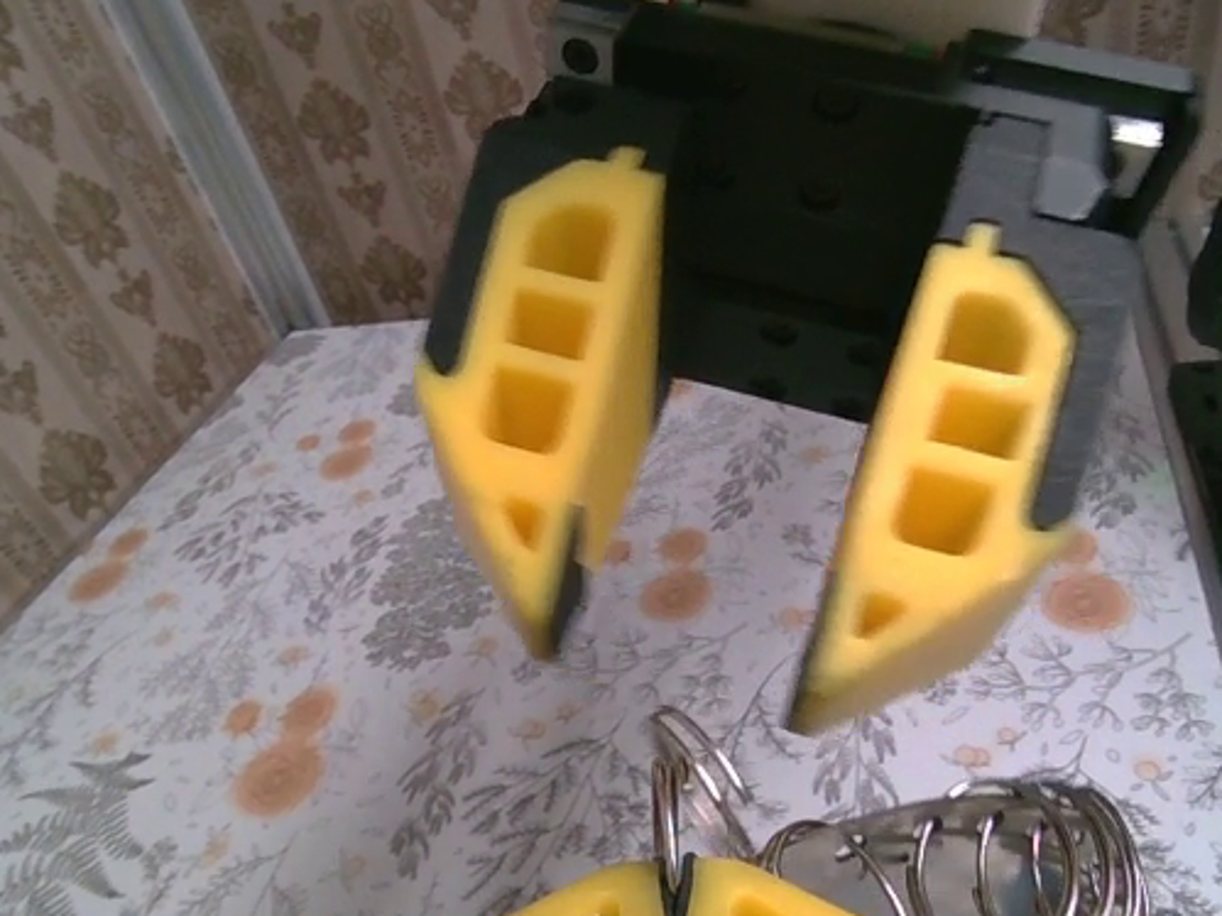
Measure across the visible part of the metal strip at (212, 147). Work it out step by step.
Real size ≈ 5.3 cm
Endpoints: (188, 160), (242, 133)
Apparent size = √((242 - 188)² + (160 - 133)²) = 60 px
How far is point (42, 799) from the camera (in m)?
0.494
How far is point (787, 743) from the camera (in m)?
0.425
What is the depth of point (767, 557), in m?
0.520
